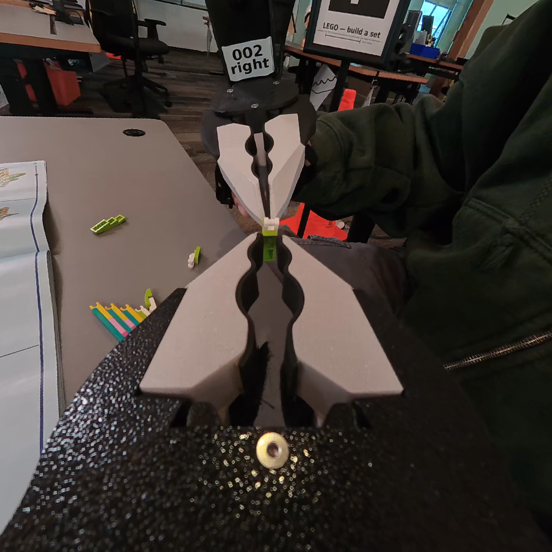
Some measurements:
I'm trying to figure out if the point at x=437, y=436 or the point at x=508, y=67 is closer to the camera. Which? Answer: the point at x=437, y=436
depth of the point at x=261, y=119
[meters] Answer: around 0.207 meters
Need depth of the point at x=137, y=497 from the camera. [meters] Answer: around 0.045 meters
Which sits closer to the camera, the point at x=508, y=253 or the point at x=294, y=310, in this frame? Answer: the point at x=294, y=310
